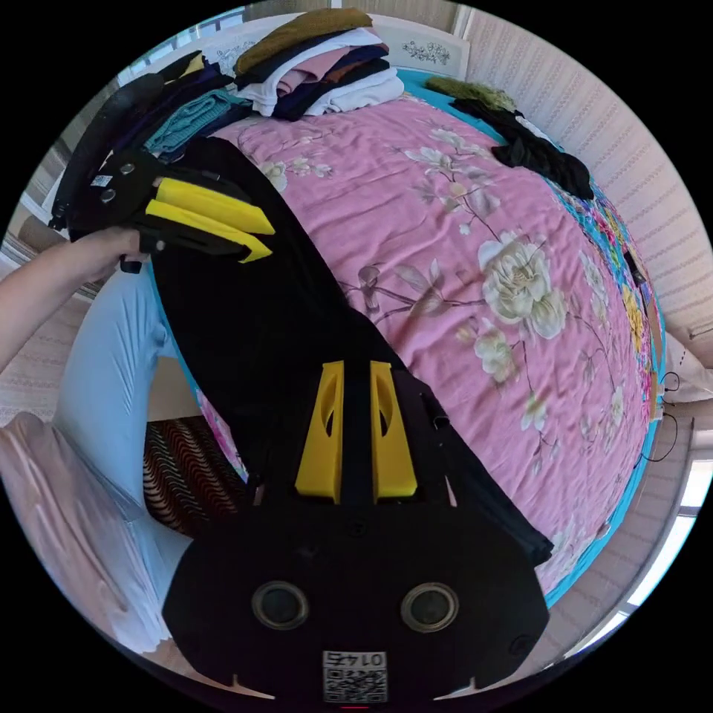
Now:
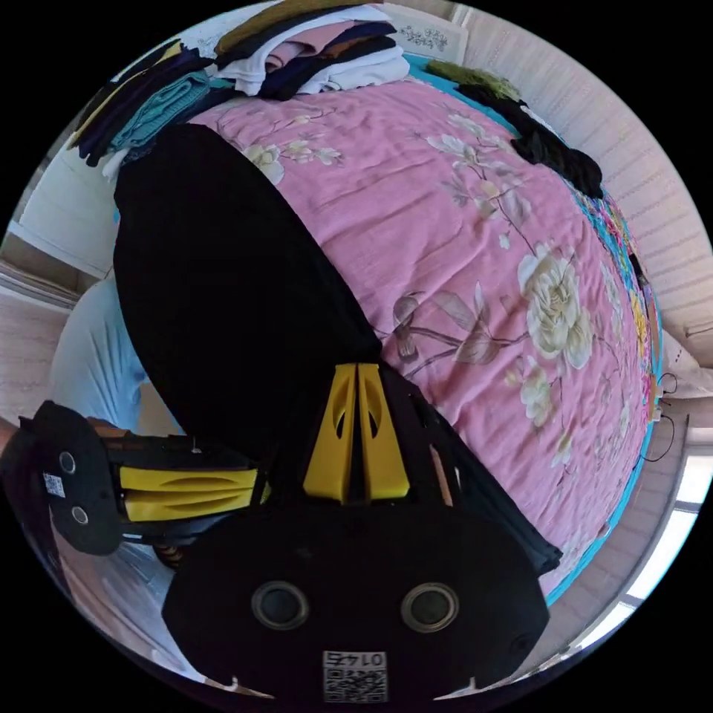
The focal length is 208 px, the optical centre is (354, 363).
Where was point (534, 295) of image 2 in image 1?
[493, 271]
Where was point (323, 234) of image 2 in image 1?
[311, 226]
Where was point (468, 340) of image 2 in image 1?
[421, 300]
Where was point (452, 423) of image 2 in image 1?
[406, 364]
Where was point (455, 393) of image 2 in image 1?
[408, 340]
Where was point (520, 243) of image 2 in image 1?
[482, 230]
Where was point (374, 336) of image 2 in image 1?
[342, 292]
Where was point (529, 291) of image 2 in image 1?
[488, 268]
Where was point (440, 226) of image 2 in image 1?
[404, 218]
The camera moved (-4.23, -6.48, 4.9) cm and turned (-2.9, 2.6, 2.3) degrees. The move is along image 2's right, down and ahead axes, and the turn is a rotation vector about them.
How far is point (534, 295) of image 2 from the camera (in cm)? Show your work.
Same point in image 1: (493, 271)
Lens distortion: too large to triangulate
Depth by eye ≈ 19.3 cm
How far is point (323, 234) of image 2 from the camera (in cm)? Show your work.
Same point in image 1: (311, 226)
Lens distortion: too large to triangulate
Depth by eye ≈ 16.7 cm
